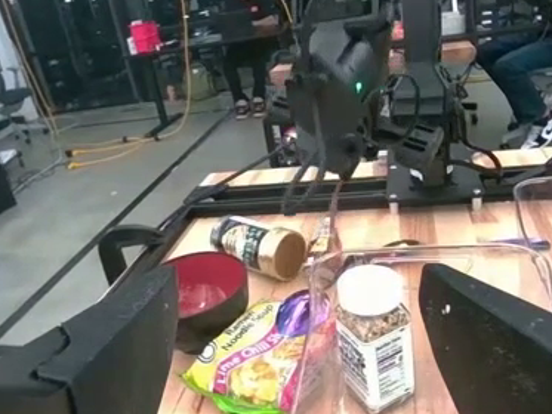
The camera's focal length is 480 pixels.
Input: Find the depth of the spice jar at (x=376, y=337). Use cm.
Output: 34
Input: Find the depth of the spot at pixel (x=5, y=12). Use cm.
Output: 487
Input: Find the depth of the spot at pixel (x=169, y=49). Use cm.
Output: 455
Input: Find the depth of the spot at pixel (x=409, y=5). Use cm.
Output: 58
Input: Find the depth of the spot at pixel (x=511, y=3). Use cm.
Output: 238
Input: Find the depth of the spot at pixel (x=212, y=327). Use cm.
Output: 43
